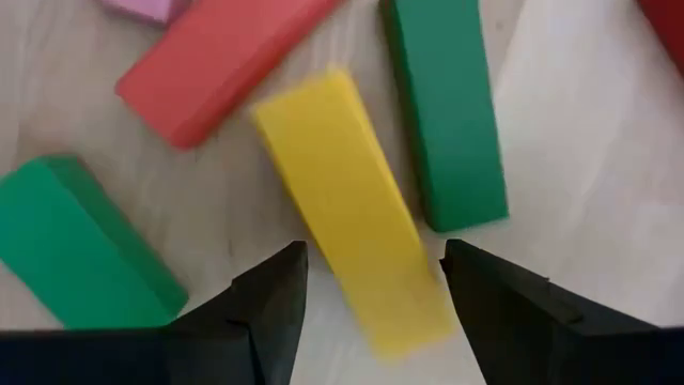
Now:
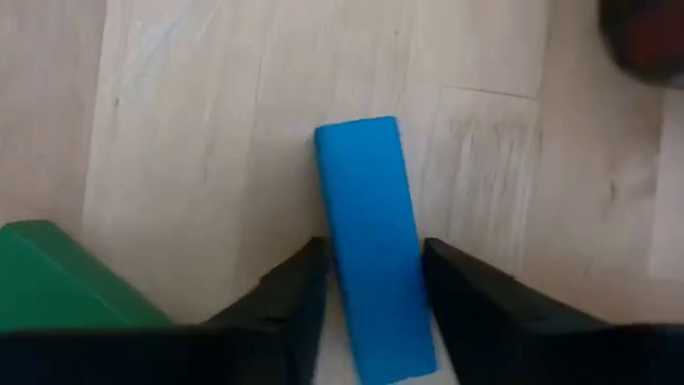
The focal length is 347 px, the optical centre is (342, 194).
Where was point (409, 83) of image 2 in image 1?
out of view
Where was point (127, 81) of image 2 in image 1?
out of view
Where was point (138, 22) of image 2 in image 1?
out of view
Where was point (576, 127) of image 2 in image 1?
out of view
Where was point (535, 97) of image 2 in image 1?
out of view
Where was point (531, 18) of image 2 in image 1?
out of view
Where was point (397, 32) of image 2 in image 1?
out of view
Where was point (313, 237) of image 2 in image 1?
on the gripper
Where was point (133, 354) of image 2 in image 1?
on the gripper
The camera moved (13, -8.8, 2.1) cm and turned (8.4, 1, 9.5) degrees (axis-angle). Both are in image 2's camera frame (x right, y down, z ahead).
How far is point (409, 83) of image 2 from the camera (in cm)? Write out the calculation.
Same point in image 1: out of view, so can't triangulate
Depth by eye ≈ 11.0 cm
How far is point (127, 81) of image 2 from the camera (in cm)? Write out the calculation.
Same point in image 1: out of view, so can't triangulate
Depth by eye ≈ 10.0 cm
